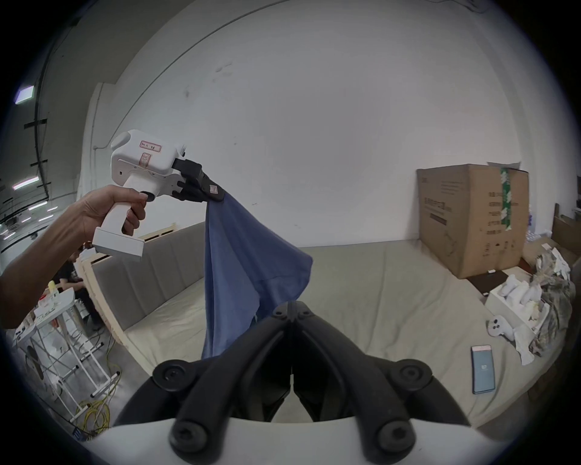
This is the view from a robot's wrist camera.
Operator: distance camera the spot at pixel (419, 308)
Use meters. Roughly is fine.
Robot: about 0.45 m
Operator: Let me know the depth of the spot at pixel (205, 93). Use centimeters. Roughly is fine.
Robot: about 121 cm
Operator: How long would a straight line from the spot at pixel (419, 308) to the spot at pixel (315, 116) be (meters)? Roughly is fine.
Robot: about 1.28 m
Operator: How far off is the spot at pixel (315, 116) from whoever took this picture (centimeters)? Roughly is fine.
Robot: about 104 cm
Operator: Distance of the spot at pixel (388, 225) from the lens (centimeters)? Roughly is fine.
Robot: about 110 cm
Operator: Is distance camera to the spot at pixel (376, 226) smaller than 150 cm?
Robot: yes
